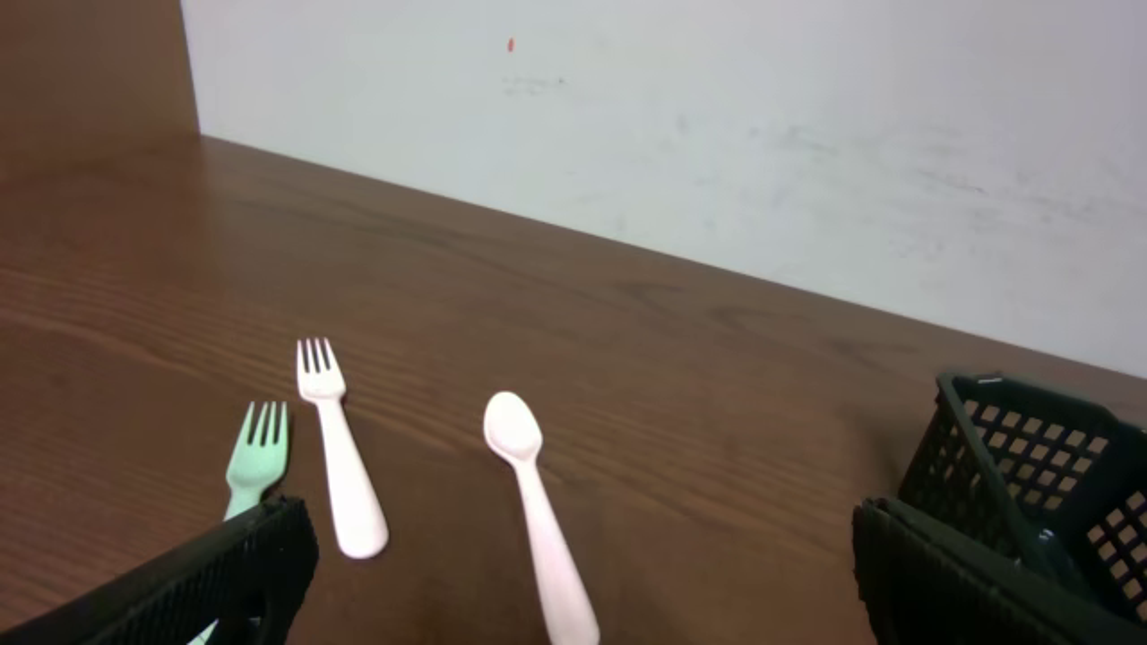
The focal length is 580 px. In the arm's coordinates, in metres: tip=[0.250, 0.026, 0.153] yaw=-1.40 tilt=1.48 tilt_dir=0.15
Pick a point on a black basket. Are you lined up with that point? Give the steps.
Black basket: pixel (1026, 475)
Going straight down, the gripper lands: below the picture
Offset right in the picture ≈ 0.310 m
Offset up in the picture ≈ 0.190 m
Picture right, in the arm's axes = (cos(yaw), sin(yaw)) = (cos(-1.40), sin(-1.40)) = (0.170, -0.985)
Picture up, in the arm's axes = (-sin(yaw), cos(yaw)) = (0.985, 0.170)
Move = offset right · picture right + offset up · picture up = 0.310 · (0.170, -0.985) + 0.190 · (0.985, 0.170) = (0.240, -0.273) m
Goal = tip + move = (0.250, 0.026) + (0.240, -0.273) = (0.490, -0.247) m
Distance to move = √(0.240² + (-0.273)²) = 0.363 m
Lined up (within 0.02 m)? 0.363 ≥ 0.02, so no
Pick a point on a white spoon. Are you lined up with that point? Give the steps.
White spoon: pixel (511, 427)
Going straight down, the gripper lands: below the picture
Offset right in the picture ≈ -0.006 m
Offset up in the picture ≈ 0.196 m
Picture right, in the arm's axes = (cos(yaw), sin(yaw)) = (cos(-1.40), sin(-1.40)) = (0.170, -0.985)
Picture up, in the arm's axes = (-sin(yaw), cos(yaw)) = (0.985, 0.170)
Move = offset right · picture right + offset up · picture up = -0.006 · (0.170, -0.985) + 0.196 · (0.985, 0.170) = (0.192, 0.039) m
Goal = tip + move = (0.250, 0.026) + (0.192, 0.039) = (0.442, 0.065) m
Distance to move = √(0.192² + 0.039²) = 0.196 m
Lined up (within 0.02 m)? 0.196 ≥ 0.02, so no
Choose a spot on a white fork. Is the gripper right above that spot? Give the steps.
White fork: pixel (361, 522)
Going straight down, the gripper lands: below the picture
Offset right in the picture ≈ -0.070 m
Offset up in the picture ≈ 0.121 m
Picture right, in the arm's axes = (cos(yaw), sin(yaw)) = (cos(-1.40), sin(-1.40)) = (0.170, -0.985)
Picture up, in the arm's axes = (-sin(yaw), cos(yaw)) = (0.985, 0.170)
Move = offset right · picture right + offset up · picture up = -0.070 · (0.170, -0.985) + 0.121 · (0.985, 0.170) = (0.107, 0.090) m
Goal = tip + move = (0.250, 0.026) + (0.107, 0.090) = (0.357, 0.116) m
Distance to move = √(0.107² + 0.090²) = 0.140 m
Lined up (within 0.02 m)? 0.140 ≥ 0.02, so no
